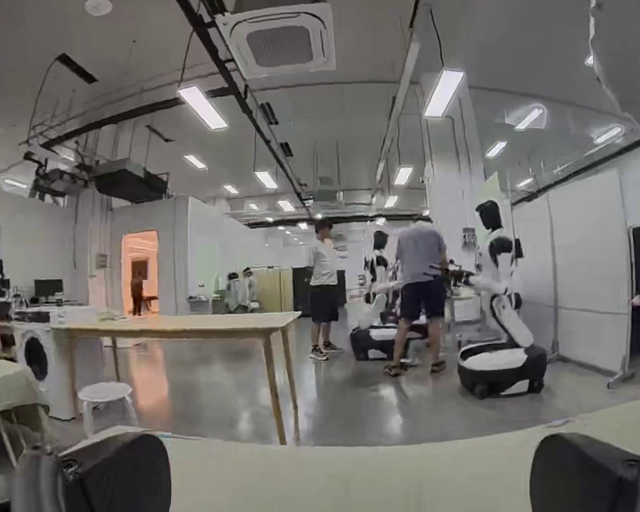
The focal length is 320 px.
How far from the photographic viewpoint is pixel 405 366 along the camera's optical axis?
3.154 m

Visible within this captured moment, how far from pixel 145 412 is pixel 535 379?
10.509 feet

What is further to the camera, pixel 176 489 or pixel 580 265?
pixel 580 265

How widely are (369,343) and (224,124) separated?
147.81 inches

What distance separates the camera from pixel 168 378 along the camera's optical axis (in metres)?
3.290

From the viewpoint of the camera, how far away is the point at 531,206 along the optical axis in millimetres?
3126

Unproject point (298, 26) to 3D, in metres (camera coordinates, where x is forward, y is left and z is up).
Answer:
(2.467, 0.248, 2.125)

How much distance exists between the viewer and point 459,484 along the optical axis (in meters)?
0.557

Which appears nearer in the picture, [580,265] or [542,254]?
[580,265]

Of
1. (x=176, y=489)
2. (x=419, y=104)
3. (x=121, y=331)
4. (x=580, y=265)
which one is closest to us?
(x=176, y=489)

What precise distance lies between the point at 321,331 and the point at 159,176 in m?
5.812

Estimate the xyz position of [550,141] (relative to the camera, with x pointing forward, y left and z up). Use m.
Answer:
(6.695, -6.053, 3.233)

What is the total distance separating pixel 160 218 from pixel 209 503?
24.274ft

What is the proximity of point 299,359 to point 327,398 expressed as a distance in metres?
1.532

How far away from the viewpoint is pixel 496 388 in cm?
197.2

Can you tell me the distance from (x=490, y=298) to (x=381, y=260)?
5.139ft

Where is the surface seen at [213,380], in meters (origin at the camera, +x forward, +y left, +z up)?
(3.258, 1.219, -1.363)

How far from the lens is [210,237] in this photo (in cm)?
765.1

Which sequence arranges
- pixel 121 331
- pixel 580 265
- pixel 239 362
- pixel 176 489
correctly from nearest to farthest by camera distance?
pixel 176 489
pixel 121 331
pixel 580 265
pixel 239 362

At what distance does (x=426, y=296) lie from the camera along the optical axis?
3.108m

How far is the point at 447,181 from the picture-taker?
5.655 metres

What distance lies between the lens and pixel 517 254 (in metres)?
2.156
